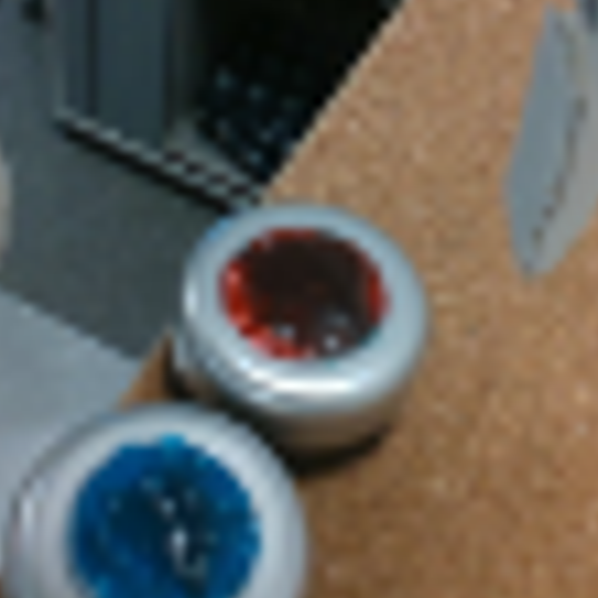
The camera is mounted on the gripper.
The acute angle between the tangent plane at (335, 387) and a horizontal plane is 29 deg.
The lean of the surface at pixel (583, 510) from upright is 90 deg.
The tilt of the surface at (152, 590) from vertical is 79 deg.
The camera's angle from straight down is 35 deg.
